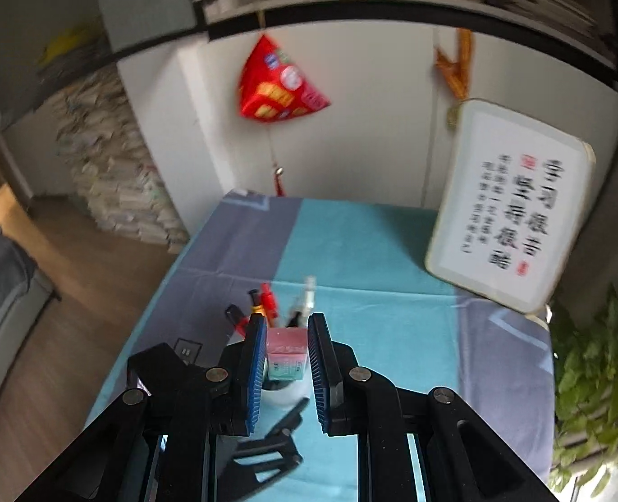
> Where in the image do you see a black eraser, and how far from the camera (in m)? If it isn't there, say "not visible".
not visible
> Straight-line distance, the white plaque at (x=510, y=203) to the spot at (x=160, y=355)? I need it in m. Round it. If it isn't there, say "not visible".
Roughly 0.38 metres.
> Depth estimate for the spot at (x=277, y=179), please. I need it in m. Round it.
Roughly 0.61 metres.
